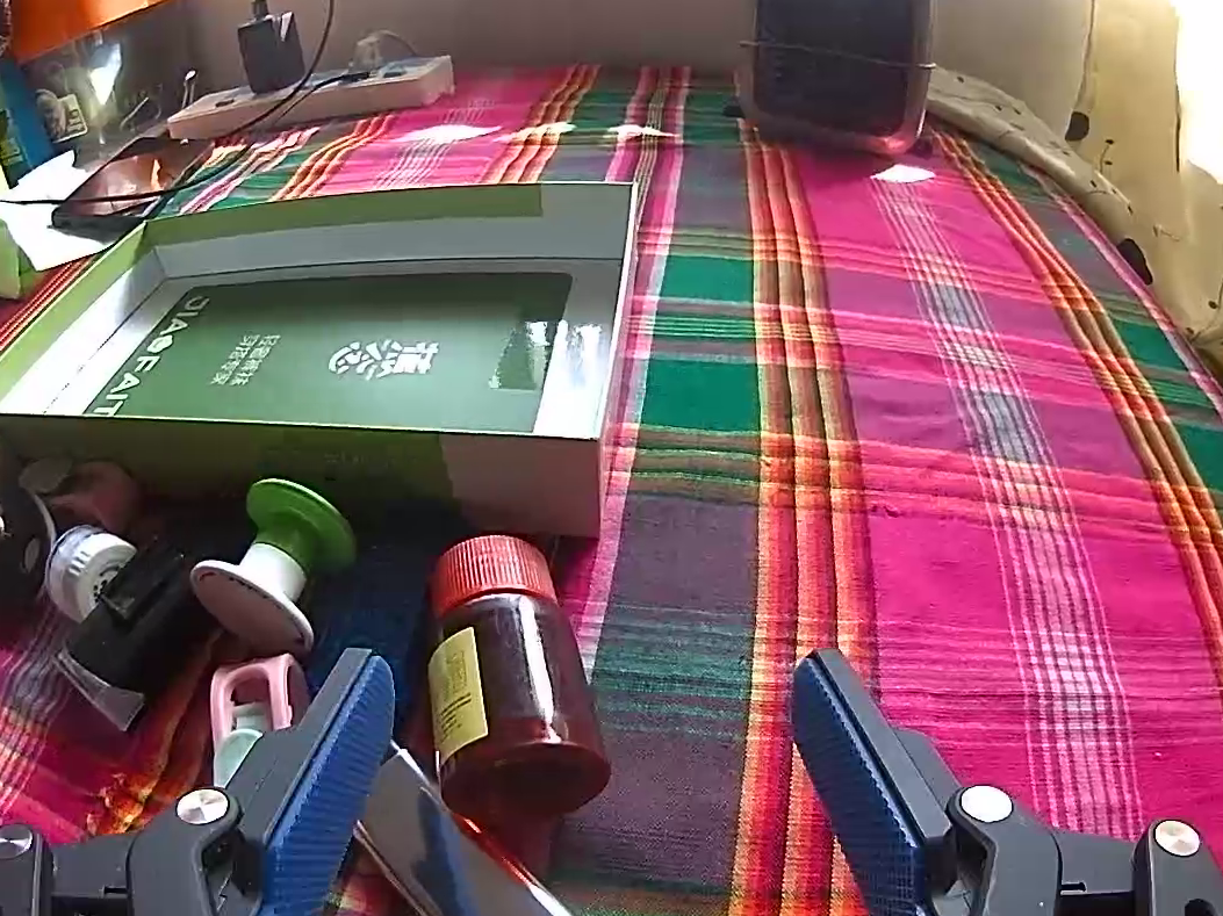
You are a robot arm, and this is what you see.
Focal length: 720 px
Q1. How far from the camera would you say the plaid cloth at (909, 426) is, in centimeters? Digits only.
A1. 21.2

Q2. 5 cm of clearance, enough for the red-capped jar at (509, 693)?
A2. Yes.

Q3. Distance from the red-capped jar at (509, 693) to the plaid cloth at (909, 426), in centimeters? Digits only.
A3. 15.8

